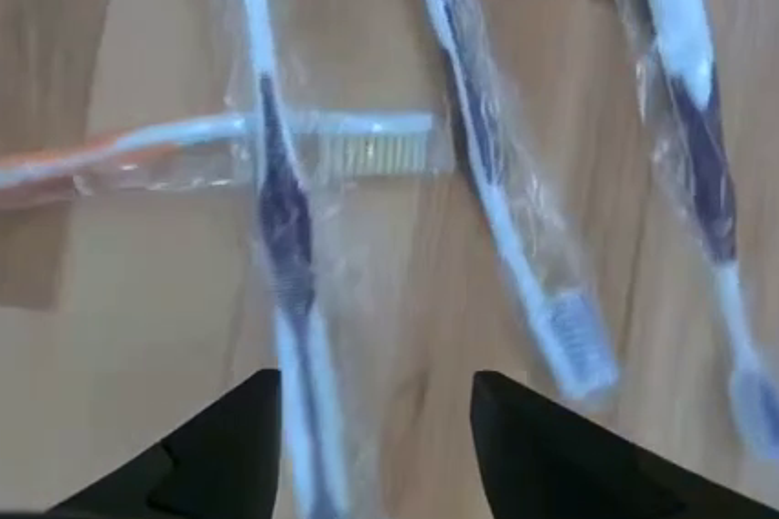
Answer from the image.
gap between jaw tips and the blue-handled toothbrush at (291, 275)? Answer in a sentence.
Right now, the blue-handled toothbrush at (291, 275) is 5 cm from the gripper tips.
